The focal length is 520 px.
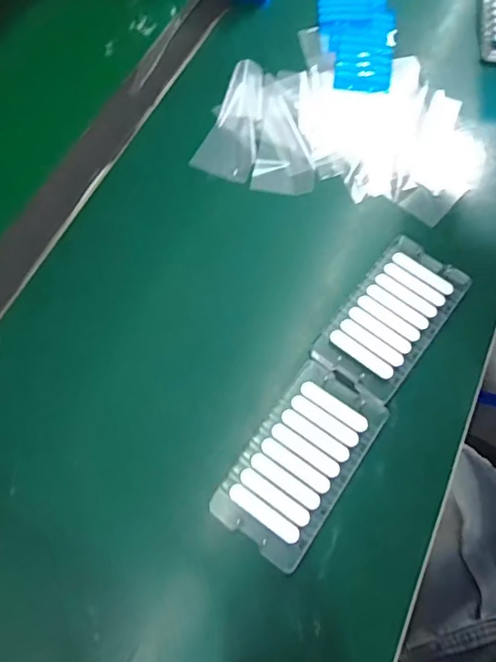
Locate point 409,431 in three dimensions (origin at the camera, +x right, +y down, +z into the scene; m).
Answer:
(0.112, 0.069, 0.356)

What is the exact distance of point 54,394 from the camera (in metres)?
0.41

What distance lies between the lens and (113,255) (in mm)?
433

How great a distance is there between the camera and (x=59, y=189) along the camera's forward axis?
447 mm

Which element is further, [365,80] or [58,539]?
[365,80]

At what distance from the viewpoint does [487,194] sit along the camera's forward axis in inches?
16.81

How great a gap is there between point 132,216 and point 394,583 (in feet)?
1.11

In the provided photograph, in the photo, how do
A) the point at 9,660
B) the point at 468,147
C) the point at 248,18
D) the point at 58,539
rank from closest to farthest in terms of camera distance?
the point at 9,660, the point at 58,539, the point at 468,147, the point at 248,18

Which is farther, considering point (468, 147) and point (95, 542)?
point (468, 147)

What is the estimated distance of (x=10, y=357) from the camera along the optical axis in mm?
397

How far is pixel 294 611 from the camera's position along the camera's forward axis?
0.33 m

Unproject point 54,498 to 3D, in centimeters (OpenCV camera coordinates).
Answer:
(-14.0, 12.0, 38.6)

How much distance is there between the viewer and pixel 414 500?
34.5cm

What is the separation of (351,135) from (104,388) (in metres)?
0.31

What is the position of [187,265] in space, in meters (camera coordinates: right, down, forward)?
(-0.052, -0.057, 0.447)

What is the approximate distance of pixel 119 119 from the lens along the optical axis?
47.1 centimetres

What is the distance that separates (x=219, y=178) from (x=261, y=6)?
221mm

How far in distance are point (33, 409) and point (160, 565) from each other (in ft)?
0.50

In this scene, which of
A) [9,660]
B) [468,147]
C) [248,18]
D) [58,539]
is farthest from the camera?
[248,18]

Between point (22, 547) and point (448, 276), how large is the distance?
0.36 metres

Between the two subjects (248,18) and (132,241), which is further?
(248,18)

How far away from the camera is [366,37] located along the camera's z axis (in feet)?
1.62

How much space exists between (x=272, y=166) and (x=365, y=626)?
0.35 meters
